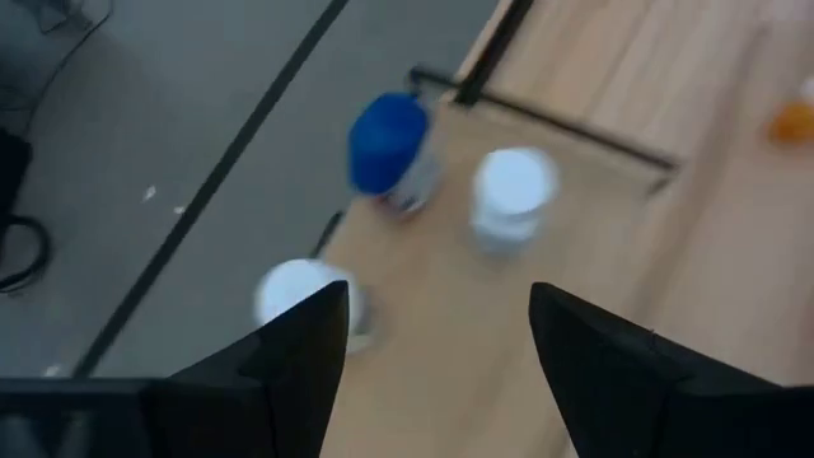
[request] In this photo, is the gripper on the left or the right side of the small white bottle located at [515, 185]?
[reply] Left
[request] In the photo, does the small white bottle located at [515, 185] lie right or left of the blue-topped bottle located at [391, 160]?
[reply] Right
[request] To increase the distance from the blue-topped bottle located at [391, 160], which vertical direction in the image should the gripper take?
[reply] Down
